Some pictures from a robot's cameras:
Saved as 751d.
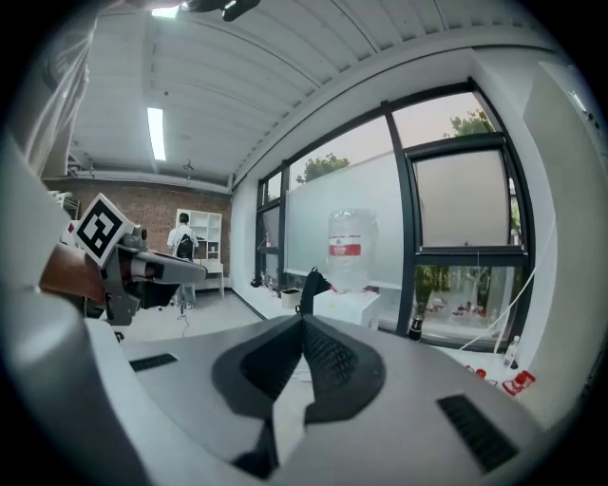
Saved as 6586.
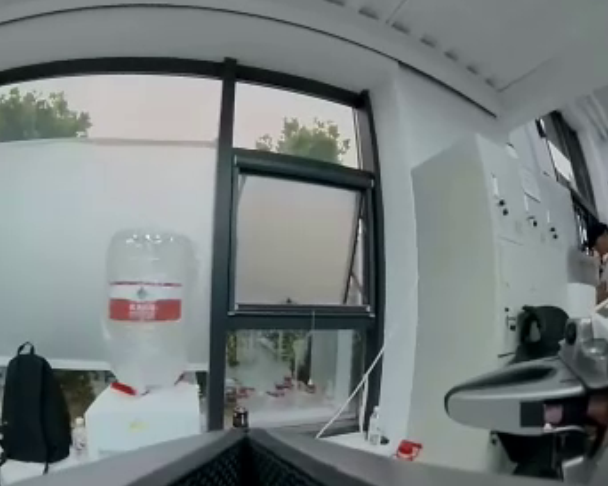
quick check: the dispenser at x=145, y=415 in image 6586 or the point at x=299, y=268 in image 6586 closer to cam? It looks like the dispenser at x=145, y=415 in image 6586 is nearer.
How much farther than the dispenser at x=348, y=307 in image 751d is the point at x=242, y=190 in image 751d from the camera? Something like 2.30 m.
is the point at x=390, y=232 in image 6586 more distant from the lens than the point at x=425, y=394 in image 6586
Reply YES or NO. YES
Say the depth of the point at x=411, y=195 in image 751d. Close to 0.93 m.
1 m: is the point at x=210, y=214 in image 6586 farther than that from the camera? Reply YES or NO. YES
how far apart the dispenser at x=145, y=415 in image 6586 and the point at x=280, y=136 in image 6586 Just about 1.62 m.
